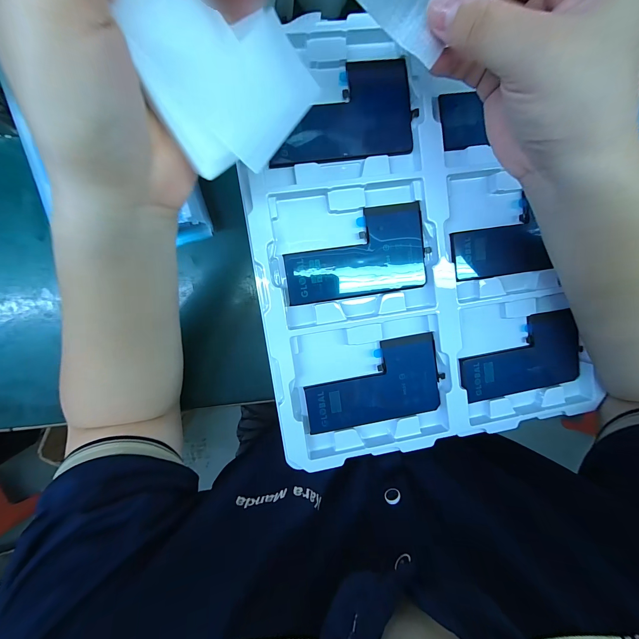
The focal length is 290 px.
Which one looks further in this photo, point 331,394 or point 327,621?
point 331,394

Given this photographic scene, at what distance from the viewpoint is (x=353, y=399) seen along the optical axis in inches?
8.99

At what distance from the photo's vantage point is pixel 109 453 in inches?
8.25

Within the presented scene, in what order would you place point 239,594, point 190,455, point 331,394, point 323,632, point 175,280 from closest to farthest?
1. point 323,632
2. point 239,594
3. point 175,280
4. point 331,394
5. point 190,455

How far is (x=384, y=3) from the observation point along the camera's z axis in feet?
0.476

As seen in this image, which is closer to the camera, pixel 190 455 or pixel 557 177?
pixel 557 177

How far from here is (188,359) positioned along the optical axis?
0.325 m

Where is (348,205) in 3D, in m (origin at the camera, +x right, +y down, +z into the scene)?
(0.022, -0.086, 0.214)

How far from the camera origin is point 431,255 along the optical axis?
0.226 metres

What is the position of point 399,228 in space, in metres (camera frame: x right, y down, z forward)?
(0.062, -0.071, 0.222)

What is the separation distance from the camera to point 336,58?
0.206 meters

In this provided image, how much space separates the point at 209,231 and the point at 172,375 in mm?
156

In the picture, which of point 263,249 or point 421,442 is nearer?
point 263,249

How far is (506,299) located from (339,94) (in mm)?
205

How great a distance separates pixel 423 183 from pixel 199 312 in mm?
260

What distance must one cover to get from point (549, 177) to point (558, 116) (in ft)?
0.112

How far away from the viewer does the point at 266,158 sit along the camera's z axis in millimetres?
141

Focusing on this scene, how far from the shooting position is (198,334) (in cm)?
32.8

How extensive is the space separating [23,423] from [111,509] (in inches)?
9.41

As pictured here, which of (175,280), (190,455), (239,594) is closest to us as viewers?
(239,594)

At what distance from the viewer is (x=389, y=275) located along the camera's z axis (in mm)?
224

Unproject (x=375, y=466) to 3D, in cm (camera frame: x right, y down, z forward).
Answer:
(4.7, 12.2, 23.8)

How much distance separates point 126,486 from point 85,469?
0.036 meters
